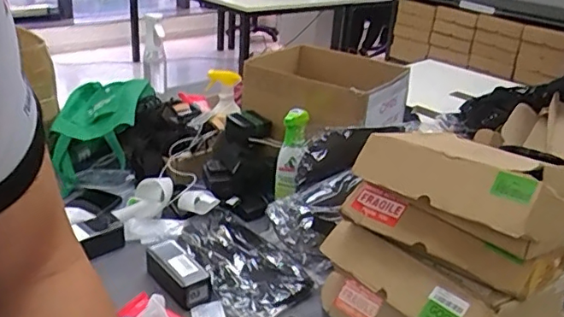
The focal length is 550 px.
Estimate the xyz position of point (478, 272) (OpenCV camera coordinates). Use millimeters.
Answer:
(238, 137, 659)

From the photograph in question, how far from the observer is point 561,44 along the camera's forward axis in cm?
258.4

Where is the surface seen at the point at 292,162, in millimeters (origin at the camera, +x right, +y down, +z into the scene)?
(21, 8, 1077)

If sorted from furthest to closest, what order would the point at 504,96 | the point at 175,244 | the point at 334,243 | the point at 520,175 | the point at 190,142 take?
1. the point at 504,96
2. the point at 190,142
3. the point at 175,244
4. the point at 334,243
5. the point at 520,175

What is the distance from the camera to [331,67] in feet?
4.250

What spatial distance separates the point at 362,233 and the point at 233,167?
389 mm

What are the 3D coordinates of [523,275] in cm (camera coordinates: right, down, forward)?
(28.9, 14.0, 65.2)

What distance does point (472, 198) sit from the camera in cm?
62.9

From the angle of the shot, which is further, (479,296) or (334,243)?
(334,243)

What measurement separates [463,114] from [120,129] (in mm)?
994

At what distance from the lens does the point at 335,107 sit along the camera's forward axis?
3.537 ft

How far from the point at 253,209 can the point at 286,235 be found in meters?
0.150

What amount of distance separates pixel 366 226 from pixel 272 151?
41.8 centimetres

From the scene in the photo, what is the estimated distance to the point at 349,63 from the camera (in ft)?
4.197

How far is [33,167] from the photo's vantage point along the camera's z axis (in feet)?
1.136

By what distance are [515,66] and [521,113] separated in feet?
4.900

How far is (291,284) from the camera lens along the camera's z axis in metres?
0.903

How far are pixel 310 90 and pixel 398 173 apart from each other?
16.62 inches

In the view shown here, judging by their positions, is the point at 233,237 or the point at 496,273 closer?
the point at 496,273

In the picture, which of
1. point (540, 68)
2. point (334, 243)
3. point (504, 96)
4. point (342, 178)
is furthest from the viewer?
point (540, 68)

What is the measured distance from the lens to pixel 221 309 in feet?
2.828

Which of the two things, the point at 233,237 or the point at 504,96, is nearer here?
the point at 233,237

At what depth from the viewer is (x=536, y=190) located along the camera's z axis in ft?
1.926
